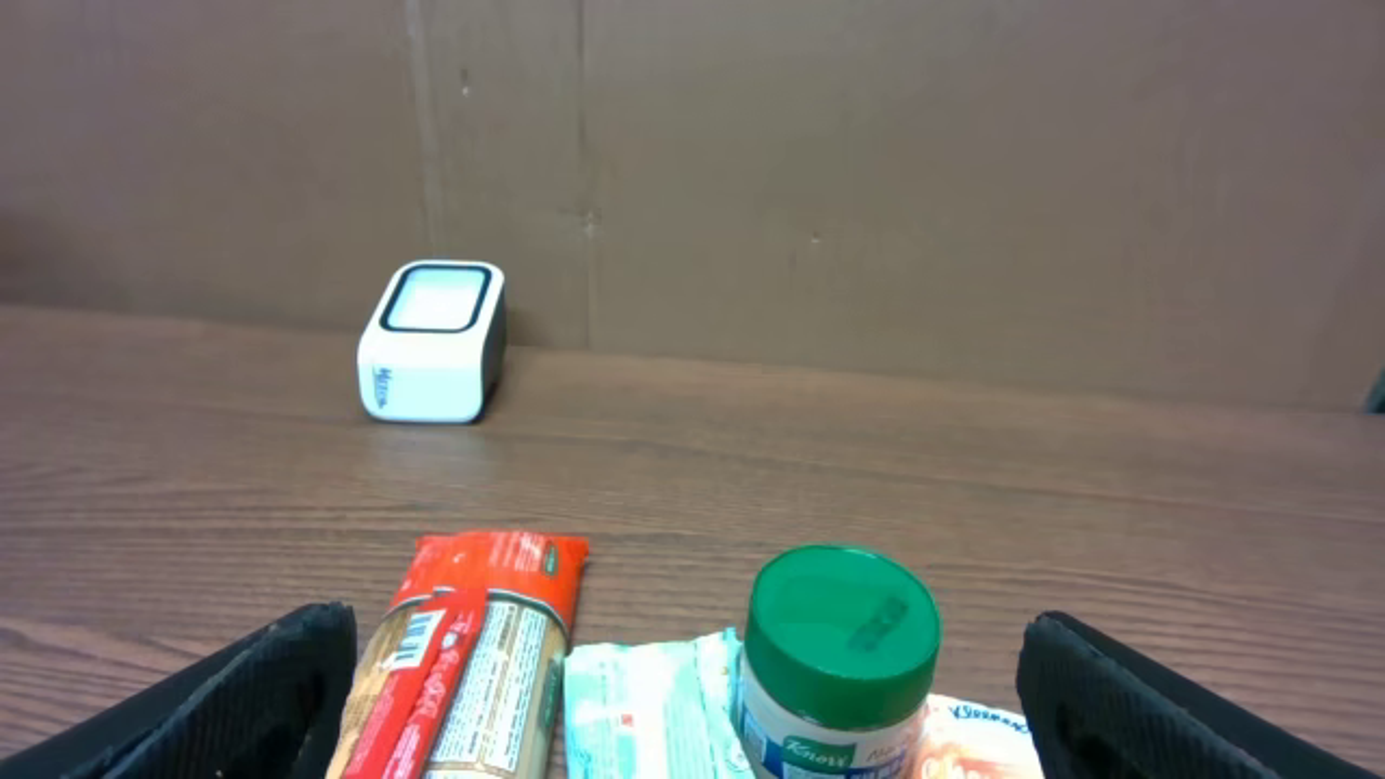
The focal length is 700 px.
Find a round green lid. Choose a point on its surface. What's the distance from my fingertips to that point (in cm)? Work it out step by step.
Where the fingertips would meet: at (685, 644), depth ≈ 9.5 cm
Round green lid: at (845, 626), depth ≈ 23.2 cm
Forward = object depth − fingertip depth = 23.2 − 9.5 = 13.7 cm
Right of the fingertips ≈ 5.3 cm
Down from the fingertips ≈ 4.5 cm
Straight-line distance = √(forward² + right² + down²) = √(13.7² + 5.3² + 4.5²) = 15.4 cm
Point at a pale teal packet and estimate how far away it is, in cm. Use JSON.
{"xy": [645, 693], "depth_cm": 27.7}
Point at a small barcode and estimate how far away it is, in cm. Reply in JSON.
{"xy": [405, 658], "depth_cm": 26.8}
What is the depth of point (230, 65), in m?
0.594
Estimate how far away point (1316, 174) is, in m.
0.502
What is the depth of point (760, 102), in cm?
54.0
